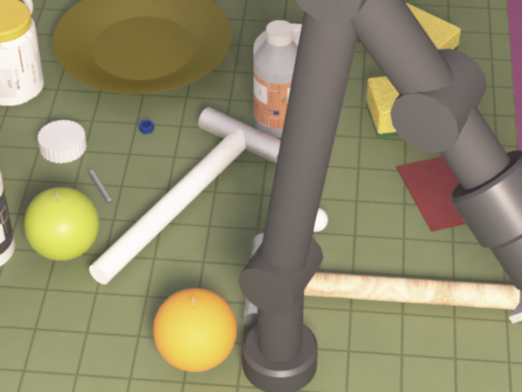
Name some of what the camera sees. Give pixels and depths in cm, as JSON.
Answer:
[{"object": "cap", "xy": [62, 141], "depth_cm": 148.1}, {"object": "hammer", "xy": [187, 188], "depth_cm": 141.8}]

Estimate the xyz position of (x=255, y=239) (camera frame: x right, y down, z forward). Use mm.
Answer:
(-6, 46, 1366)

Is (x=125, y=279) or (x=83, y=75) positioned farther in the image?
(x=83, y=75)

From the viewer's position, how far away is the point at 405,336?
1.302m

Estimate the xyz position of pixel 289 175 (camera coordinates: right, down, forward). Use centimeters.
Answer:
(2.4, -1.7, 105.2)

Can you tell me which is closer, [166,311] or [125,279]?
[166,311]

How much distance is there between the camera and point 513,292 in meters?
1.310

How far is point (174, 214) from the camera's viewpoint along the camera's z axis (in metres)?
1.403

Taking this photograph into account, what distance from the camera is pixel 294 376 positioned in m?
1.230

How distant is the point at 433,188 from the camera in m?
1.448

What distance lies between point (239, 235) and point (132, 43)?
35.7 centimetres

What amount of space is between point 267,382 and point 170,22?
59.8cm

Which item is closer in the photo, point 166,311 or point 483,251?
point 166,311

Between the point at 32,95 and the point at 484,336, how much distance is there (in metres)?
0.617

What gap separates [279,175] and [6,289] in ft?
1.361

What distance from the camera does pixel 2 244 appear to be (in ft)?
4.442

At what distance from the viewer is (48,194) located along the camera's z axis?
1345 millimetres

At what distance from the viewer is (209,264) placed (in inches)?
53.99
